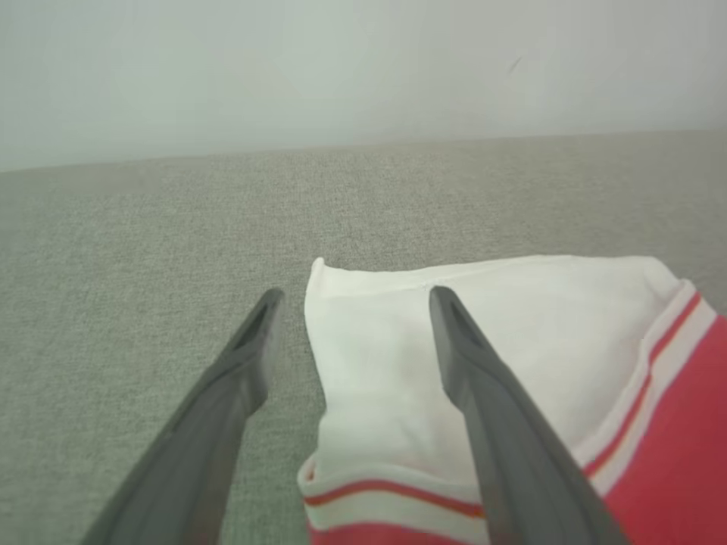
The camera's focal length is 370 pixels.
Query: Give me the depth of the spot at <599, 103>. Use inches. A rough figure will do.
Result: 17
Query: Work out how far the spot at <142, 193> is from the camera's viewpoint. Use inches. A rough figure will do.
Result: 9
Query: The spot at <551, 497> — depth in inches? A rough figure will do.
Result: 2
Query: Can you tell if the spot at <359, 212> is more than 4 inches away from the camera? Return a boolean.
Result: true
